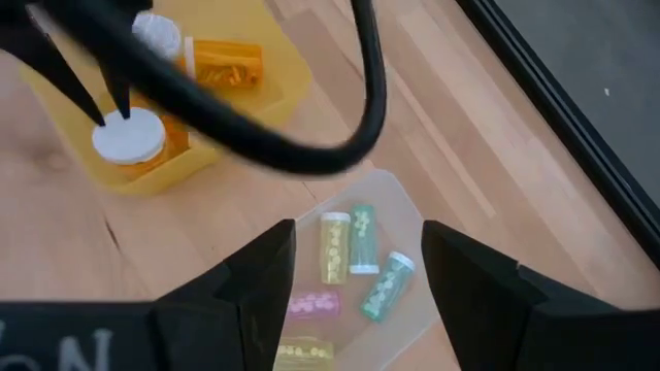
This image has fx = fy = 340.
Q: how far is the spot at pixel column 170, row 256 from the spot at pixel column 198, row 293 in real life
a. 46.7 cm
b. 24.5 cm
A: b
Q: how far is it the spot at pixel column 167, row 45 to the spot at pixel column 473, row 129
a. 33.1 cm
b. 57.4 cm
A: a
Q: What depth does the camera see the spot at pixel column 473, row 129 at?
a. 39.7 cm
b. 66.4 cm
A: a
Q: Camera distance of the spot at pixel column 439, row 271?
a. 4.4 cm
b. 9.4 cm
c. 20.4 cm
d. 2.0 cm
A: b
Q: How far away from the viewer does the spot at pixel column 198, row 293 sit?
a. 9.7 cm
b. 6.3 cm
A: b
Q: From the viewpoint of this shot, is the spot at pixel column 167, row 45 under 19 cm away?
a. Yes
b. No
A: b
Q: How far is the spot at pixel column 399, row 264 from where the picture was taken?
a. 31.4 cm
b. 16.3 cm
A: a
Q: Is the spot at pixel column 543, row 99 nearer than 20 cm to the camera or not?
a. No
b. Yes
A: a
